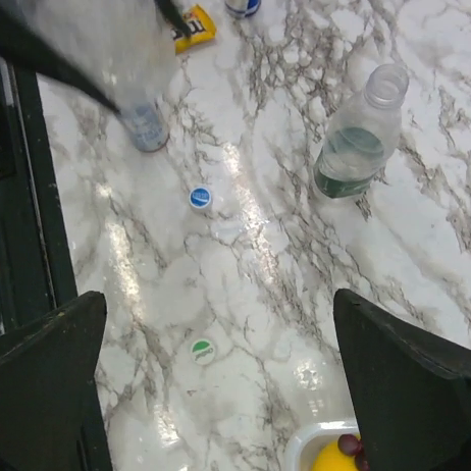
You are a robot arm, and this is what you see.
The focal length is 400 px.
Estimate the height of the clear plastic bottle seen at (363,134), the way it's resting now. 22.4 cm
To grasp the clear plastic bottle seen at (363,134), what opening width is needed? 6.2 cm
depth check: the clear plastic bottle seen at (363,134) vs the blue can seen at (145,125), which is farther The blue can
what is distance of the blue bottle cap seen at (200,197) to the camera 50.8 cm
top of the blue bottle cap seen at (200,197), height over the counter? 1.5 cm
